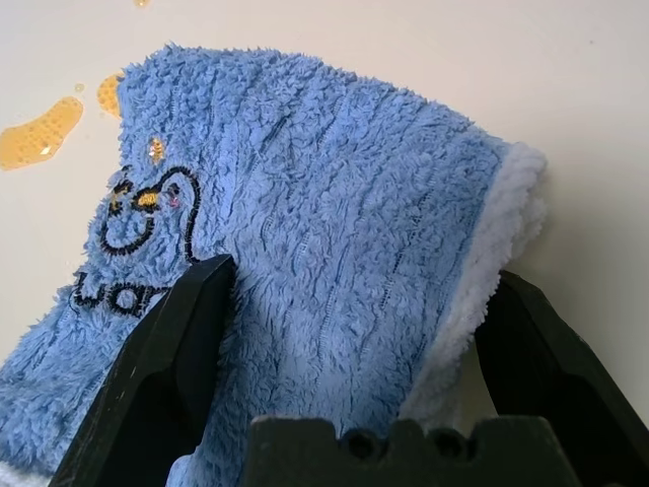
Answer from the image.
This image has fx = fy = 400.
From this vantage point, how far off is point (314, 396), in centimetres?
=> 9.5 cm
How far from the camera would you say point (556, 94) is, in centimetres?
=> 12.3 cm
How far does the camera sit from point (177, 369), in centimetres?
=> 7.5 cm
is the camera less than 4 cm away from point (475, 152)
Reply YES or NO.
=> NO
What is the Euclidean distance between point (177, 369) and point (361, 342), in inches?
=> 1.6 in
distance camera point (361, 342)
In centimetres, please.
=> 9.3 cm
